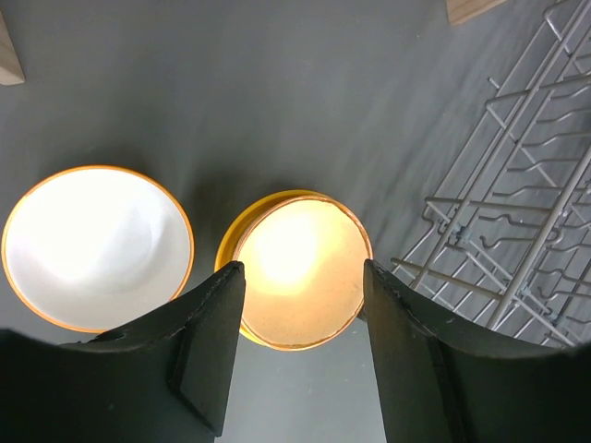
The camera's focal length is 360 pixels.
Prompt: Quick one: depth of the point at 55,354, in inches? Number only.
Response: 1.7

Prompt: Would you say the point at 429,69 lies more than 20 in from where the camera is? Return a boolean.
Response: false

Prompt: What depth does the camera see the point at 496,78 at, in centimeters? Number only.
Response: 38.4

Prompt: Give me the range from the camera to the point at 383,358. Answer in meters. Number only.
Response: 0.109

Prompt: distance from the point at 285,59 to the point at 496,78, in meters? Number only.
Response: 0.236

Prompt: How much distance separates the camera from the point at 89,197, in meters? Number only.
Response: 0.250

